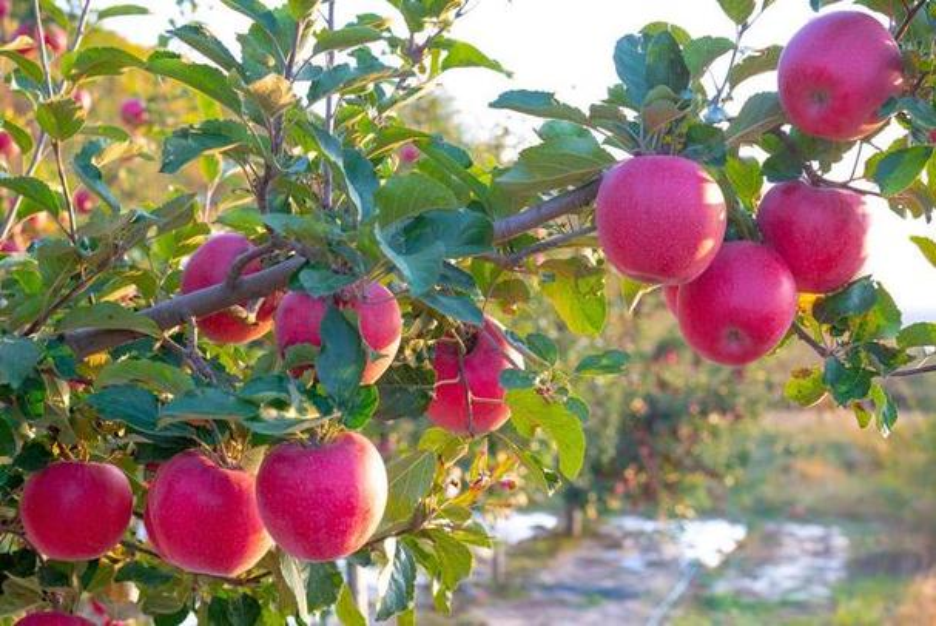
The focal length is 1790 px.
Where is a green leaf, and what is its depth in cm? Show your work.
Pixel: (108, 319)
Endpoints: (62, 318), (154, 323)
Apparent size = √((154 - 62)² + (323 - 318)²) = 92 px
Physical size ≈ 6.0 cm
Depth = focal length · physical size / apparent size = 1790 · 6.0 / 92 = 116.7 cm
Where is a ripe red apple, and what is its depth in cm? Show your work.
Pixel: (323, 495)
Endpoints: (267, 526), (383, 463)
Apparent size = √((383 - 267)² + (526 - 463)²) = 132 px
Physical size ≈ 8.0 cm
Depth = focal length · physical size / apparent size = 1790 · 8.0 / 132 = 108.5 cm
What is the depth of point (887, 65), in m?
1.105
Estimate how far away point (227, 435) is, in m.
1.153
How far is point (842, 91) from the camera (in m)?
1.089
